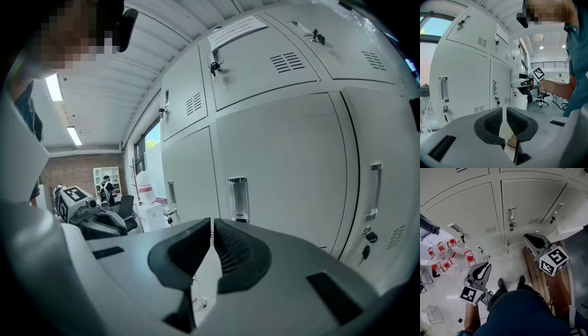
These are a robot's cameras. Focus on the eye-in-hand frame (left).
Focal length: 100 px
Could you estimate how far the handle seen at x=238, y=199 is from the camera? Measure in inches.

Approximately 8.9 in

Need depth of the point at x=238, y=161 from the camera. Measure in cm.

Approximately 22.5 cm

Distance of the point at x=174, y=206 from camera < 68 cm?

Yes

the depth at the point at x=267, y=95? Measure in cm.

Approximately 17.1 cm

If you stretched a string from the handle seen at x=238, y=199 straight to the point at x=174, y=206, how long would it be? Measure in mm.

Approximately 292 mm

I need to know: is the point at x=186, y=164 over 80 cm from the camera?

No

